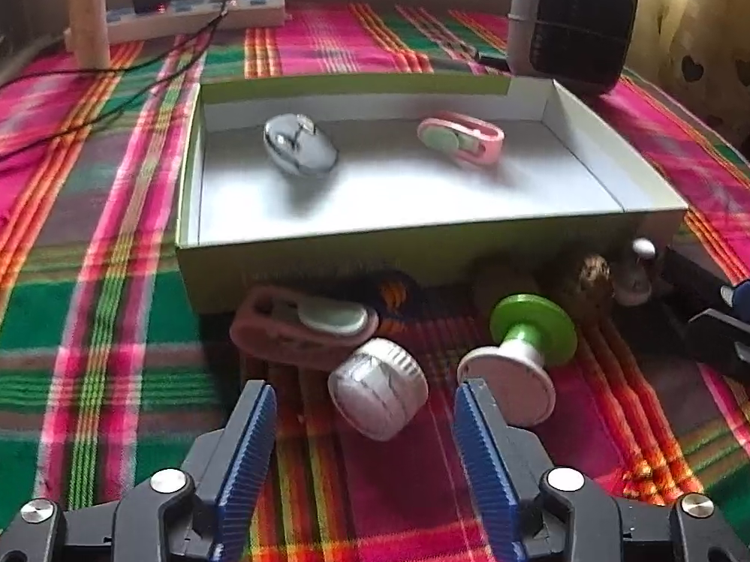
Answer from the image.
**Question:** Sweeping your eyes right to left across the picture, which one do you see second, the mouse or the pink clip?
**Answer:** the mouse

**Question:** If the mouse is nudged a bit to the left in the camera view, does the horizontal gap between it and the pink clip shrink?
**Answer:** no

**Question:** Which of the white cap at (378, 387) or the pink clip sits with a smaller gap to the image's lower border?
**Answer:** the white cap

